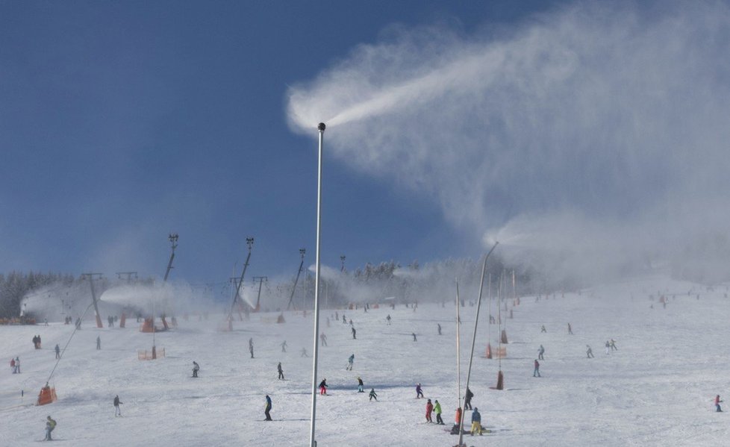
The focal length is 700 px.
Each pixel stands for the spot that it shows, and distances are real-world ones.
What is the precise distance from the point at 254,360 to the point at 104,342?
16826 mm

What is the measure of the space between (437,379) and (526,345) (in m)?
18.5

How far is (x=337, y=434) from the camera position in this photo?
30672mm

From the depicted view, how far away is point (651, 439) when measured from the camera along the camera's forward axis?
97.1 ft

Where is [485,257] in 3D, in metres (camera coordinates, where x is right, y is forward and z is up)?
(5.34, 31.17, -1.49)

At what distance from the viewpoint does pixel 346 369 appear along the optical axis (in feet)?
162

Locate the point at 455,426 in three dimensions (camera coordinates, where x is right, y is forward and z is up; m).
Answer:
(3.99, 30.95, -8.94)

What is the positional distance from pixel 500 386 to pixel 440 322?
35.2m

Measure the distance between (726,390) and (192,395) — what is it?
100 ft

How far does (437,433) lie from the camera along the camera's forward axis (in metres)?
31.0

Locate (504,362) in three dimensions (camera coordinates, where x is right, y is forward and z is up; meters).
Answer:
(10.69, 53.72, -10.60)

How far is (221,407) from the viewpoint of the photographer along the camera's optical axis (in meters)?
36.8

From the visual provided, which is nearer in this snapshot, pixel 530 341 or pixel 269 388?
pixel 269 388

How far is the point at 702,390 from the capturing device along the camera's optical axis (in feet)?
133

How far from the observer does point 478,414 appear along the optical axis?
101 feet

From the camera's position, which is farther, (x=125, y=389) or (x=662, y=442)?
(x=125, y=389)

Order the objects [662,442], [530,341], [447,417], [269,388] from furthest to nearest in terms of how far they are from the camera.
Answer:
[530,341], [269,388], [447,417], [662,442]

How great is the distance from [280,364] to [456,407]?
13272 millimetres

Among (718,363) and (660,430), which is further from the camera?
(718,363)

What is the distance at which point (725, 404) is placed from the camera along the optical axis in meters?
37.0

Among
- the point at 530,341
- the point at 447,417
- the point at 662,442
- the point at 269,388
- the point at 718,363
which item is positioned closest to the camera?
the point at 662,442

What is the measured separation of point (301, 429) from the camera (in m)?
31.8

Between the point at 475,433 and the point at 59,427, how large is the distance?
63.0ft
